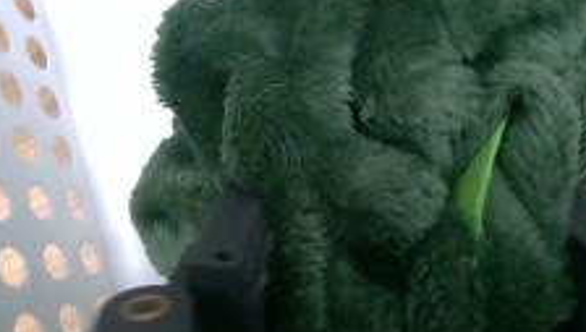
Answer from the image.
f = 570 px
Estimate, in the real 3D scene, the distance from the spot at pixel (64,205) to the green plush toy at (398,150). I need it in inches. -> approx. 4.0 inches
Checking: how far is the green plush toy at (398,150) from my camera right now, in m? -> approx. 0.078 metres
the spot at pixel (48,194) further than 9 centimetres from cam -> yes
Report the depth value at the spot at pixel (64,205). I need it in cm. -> approx. 14.9 centimetres
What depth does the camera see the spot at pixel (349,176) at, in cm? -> approx. 7.7 centimetres
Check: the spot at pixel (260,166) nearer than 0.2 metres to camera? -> yes
